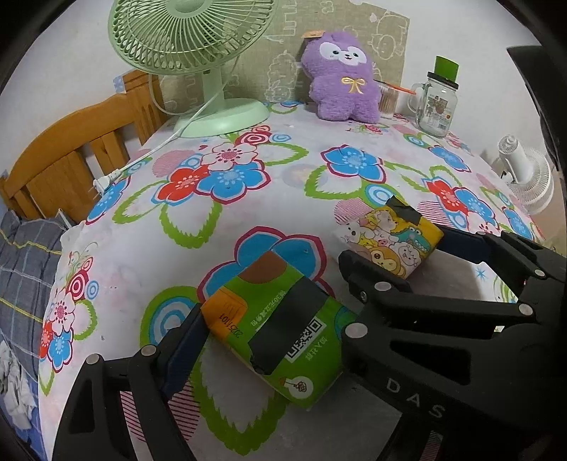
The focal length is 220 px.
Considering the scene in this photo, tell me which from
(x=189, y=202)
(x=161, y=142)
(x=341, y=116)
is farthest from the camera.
(x=341, y=116)

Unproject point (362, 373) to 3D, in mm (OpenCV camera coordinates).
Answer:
(26, 42, 61)

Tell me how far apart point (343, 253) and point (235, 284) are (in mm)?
62

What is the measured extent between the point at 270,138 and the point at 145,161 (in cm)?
18.4

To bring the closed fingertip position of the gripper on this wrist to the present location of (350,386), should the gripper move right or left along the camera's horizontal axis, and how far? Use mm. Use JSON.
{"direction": "right", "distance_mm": 35}

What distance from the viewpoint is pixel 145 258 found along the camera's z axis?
14.6 cm

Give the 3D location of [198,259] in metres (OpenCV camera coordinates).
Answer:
(-0.063, 0.009, 0.147)

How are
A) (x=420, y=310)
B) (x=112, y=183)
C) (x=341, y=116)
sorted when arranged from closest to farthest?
(x=420, y=310) < (x=112, y=183) < (x=341, y=116)

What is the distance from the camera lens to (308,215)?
17.5cm

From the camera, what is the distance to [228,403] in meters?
0.091

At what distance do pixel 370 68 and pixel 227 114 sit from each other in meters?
0.282

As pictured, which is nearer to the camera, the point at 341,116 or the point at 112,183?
the point at 112,183

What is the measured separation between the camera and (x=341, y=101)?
0.298 metres

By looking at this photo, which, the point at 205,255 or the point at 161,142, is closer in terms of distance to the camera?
the point at 205,255

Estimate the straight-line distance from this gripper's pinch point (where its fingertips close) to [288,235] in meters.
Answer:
0.054

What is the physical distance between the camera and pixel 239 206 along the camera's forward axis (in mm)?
182

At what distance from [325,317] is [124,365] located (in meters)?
0.093

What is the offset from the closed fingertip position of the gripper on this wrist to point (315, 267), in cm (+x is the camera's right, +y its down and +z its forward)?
(2.0, -2.2, 1.4)

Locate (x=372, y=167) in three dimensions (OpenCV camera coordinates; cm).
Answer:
(10.2, -9.4, 22.9)

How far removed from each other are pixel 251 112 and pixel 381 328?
356 millimetres

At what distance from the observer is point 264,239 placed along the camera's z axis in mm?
159

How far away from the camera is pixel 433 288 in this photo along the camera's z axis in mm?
133

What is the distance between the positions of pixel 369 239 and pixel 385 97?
0.407m

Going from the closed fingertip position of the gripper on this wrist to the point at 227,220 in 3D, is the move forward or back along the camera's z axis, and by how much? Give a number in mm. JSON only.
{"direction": "forward", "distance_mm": 41}

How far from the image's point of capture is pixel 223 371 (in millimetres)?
102

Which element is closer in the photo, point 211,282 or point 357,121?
point 211,282

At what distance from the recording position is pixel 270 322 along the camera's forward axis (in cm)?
9.9
